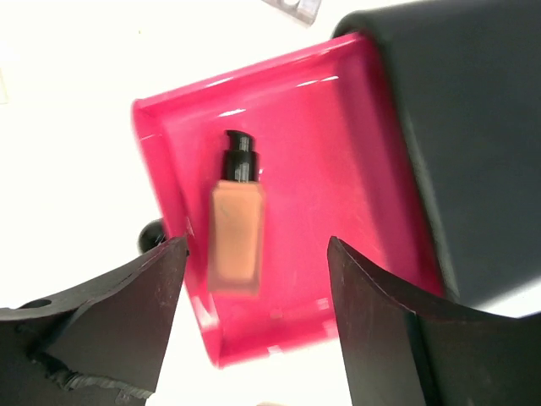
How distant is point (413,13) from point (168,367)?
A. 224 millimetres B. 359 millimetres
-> B
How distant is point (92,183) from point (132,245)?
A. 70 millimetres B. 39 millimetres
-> A
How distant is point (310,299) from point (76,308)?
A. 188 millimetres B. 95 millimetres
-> A
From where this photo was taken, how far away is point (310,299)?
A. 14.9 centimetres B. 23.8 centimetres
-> B
